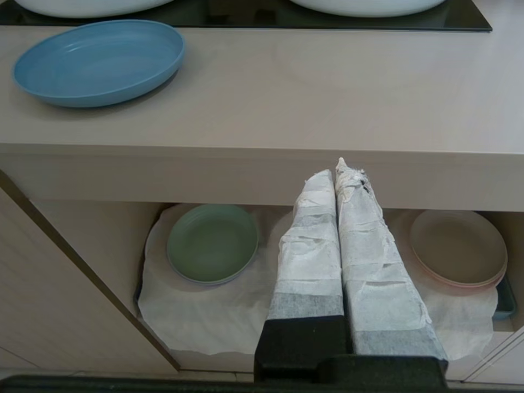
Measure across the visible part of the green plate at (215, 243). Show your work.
Physical size ~ 19.5 cm
Edge pixels: (166, 243), (258, 243)
Apparent size = 258 - 166 = 92 px
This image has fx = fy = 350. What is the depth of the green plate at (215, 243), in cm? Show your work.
Depth = focal length * physical size / apparent size = 350 * 19.5 / 92 = 74.2 cm
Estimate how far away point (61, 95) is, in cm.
38.8
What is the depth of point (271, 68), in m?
0.428
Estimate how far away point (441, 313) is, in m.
0.675
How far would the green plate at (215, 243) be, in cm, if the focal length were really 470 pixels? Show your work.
Depth = focal length * physical size / apparent size = 470 * 19.5 / 92 = 99.6 cm
